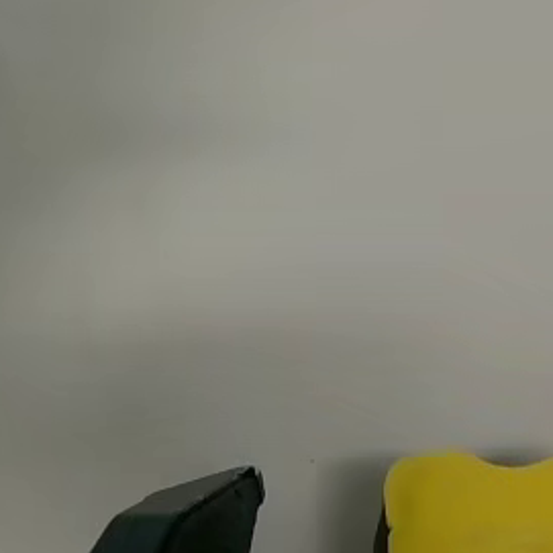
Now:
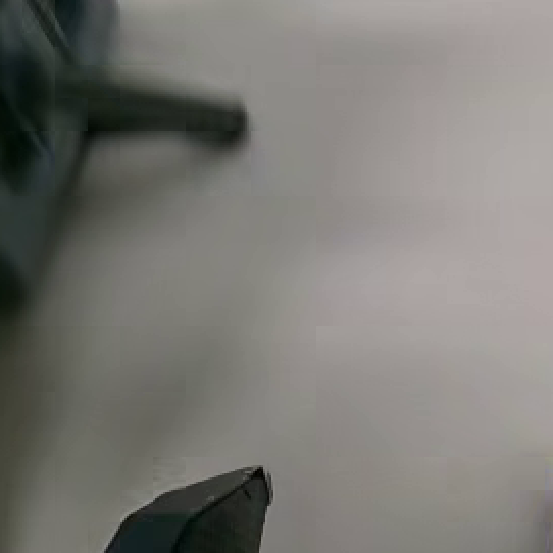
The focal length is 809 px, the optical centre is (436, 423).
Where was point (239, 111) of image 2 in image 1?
out of view
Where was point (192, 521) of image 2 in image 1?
on the gripper
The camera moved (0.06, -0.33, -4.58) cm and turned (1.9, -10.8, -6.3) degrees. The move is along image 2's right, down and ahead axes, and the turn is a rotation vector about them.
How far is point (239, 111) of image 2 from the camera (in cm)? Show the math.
In image 1: out of view, so can't triangulate
Depth ≈ 22.6 cm
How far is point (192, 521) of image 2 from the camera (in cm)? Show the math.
In image 1: it moves with the camera, so can't triangulate
Depth ≈ 7.7 cm
